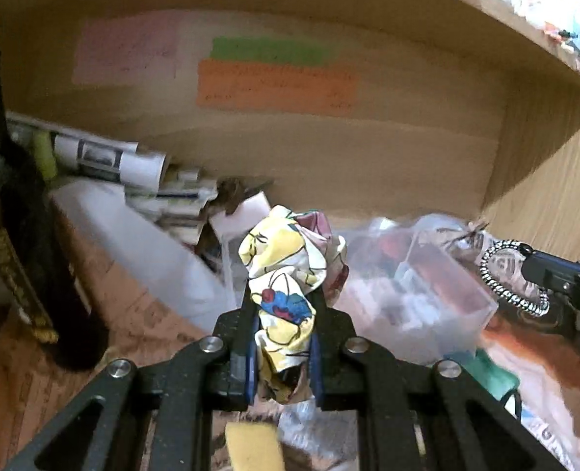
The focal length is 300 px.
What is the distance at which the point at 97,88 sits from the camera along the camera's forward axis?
0.959 ft

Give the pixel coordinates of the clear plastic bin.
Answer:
(423, 306)

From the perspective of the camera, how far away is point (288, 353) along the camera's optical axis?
0.086 meters

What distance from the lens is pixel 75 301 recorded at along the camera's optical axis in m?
0.211

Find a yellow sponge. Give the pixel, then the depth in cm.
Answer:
[256, 458], 16.0 cm

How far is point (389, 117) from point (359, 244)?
19.2 centimetres

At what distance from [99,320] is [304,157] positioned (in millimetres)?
325

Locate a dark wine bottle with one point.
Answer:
(15, 228)

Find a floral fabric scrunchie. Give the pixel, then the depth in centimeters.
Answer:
[288, 267], 9.4 centimeters

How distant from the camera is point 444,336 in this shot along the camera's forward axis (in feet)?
0.812

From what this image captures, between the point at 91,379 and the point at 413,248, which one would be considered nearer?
the point at 91,379

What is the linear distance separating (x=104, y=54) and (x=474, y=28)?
1.363 feet

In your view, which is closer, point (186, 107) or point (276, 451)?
point (276, 451)

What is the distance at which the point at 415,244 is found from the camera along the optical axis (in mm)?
382

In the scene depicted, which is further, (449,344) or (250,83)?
(250,83)

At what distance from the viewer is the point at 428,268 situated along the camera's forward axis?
0.357 m

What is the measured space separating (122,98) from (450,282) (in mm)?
459

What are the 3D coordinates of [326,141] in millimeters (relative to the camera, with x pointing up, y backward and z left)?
(128, -398, -50)

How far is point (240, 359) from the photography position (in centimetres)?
7.5

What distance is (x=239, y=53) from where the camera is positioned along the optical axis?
1.032 ft

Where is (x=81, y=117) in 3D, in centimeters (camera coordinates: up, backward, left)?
(15.0, -30.4, 27.5)
